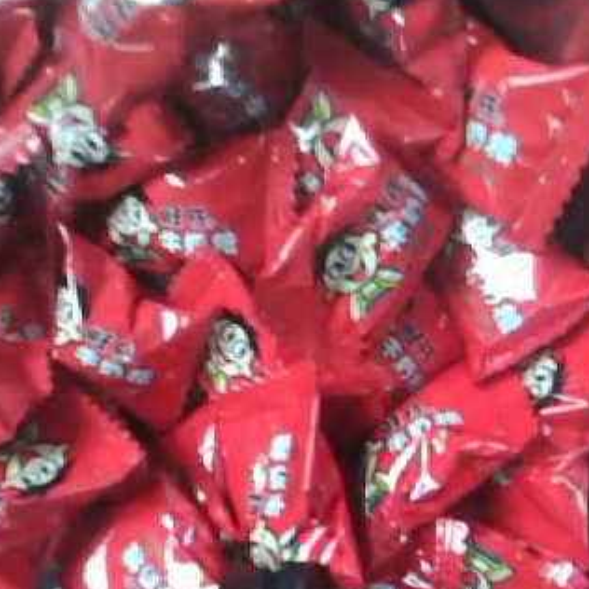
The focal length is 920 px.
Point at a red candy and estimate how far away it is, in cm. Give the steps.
Position in the image: (515, 301)
Opposite edges: (446, 261), (554, 338)
Size in the image = √((554 − 446)² + (338 − 261)²) = 133 px
True size ≈ 2.3 cm
Depth = focal length × true size / size in the image = 920 × 2.3 / 133 = 15.9 cm
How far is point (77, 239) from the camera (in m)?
0.165
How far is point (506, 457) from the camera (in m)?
0.156
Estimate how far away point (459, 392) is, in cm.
16.7
